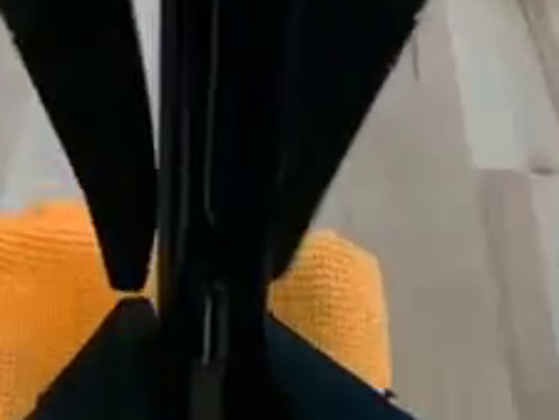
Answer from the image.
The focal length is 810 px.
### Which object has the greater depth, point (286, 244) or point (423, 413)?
point (423, 413)

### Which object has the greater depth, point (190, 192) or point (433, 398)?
point (433, 398)

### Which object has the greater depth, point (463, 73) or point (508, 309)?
point (463, 73)

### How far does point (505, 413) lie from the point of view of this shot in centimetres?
20.1 centimeters

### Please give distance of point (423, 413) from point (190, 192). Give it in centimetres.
13.6 centimeters

